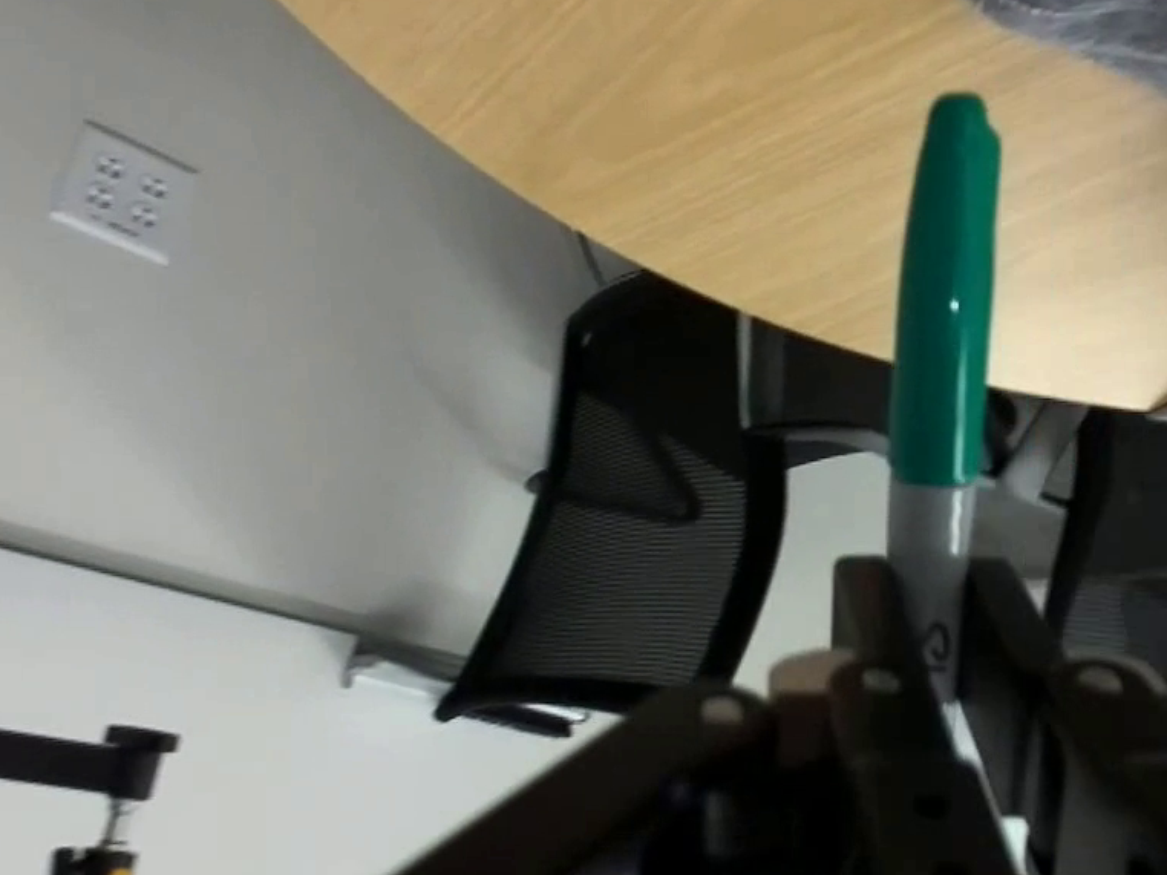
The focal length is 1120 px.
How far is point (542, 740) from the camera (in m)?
1.572
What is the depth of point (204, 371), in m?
1.301
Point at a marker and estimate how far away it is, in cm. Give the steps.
Pixel: (956, 184)
Opposite edges: (890, 411), (983, 416)
Apparent size = √((983 − 890)² + (416 − 411)²) = 93 px
True size ≈ 1.3 cm
Depth = focal length × true size / apparent size = 1120 × 1.3 / 93 = 15.7 cm
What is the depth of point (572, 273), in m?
1.611
